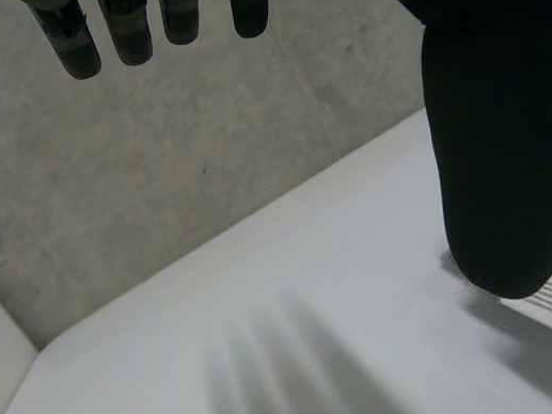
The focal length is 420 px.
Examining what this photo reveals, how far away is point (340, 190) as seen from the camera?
0.59 metres

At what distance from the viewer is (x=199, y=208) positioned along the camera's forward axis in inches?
25.97

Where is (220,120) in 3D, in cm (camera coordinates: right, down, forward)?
(-8.7, -13.5, 64.5)

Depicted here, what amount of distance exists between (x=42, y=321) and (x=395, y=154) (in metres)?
0.58

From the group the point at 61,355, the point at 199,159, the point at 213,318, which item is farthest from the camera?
the point at 199,159

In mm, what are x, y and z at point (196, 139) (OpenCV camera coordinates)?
(-122, -105, 641)

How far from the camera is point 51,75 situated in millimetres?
575

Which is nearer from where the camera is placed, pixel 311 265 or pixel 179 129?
pixel 311 265

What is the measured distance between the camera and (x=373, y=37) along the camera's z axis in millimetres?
686

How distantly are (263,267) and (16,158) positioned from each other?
392mm

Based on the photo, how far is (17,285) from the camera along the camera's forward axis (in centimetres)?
61.4

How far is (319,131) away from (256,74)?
138mm

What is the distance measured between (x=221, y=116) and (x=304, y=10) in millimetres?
214

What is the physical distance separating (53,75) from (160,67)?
149 mm

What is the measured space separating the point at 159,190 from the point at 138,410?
1.149 ft

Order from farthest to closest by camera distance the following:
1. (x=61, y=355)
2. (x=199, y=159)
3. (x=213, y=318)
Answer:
(x=199, y=159) → (x=61, y=355) → (x=213, y=318)

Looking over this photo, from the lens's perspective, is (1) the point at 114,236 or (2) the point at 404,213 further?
(1) the point at 114,236

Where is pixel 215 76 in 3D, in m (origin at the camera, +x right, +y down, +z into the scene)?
(-0.093, -0.200, 0.632)

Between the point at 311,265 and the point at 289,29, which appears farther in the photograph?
the point at 289,29

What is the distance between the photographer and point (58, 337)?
0.62m

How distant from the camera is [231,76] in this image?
2.093 ft

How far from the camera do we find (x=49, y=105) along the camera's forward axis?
0.58 m

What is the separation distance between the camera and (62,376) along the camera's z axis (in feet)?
1.60
